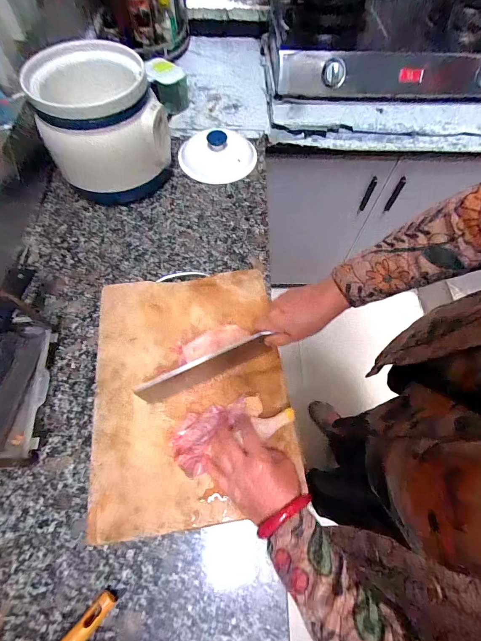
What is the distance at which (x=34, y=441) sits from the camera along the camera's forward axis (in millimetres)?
437

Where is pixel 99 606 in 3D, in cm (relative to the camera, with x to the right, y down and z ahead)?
(-17.0, 34.4, 36.4)

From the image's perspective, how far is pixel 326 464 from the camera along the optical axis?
111.1 centimetres

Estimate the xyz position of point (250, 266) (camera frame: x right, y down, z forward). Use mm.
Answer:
(21, -108, 604)

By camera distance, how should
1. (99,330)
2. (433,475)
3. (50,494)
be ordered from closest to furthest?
(433,475)
(50,494)
(99,330)

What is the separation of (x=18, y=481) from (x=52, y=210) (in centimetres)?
52.1

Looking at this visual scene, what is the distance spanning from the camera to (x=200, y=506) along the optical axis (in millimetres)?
408

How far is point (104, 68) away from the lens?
0.574 meters

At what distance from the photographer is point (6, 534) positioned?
0.402 meters

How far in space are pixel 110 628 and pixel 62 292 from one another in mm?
498

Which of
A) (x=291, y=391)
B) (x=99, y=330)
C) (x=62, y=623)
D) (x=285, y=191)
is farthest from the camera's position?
(x=291, y=391)

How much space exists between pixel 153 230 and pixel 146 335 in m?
0.248

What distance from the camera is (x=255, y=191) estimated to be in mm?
690

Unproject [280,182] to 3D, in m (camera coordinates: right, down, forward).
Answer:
(0.123, -0.426, 0.937)

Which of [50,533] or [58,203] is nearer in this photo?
[50,533]

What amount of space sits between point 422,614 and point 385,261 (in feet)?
1.054

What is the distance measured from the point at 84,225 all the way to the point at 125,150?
17.7 cm

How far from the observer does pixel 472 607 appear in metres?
0.193

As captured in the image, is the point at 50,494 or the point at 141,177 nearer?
the point at 50,494

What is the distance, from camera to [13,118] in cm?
60.5

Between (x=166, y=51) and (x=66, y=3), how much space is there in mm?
294

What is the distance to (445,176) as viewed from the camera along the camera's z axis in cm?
88.0

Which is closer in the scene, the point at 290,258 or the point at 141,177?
the point at 141,177
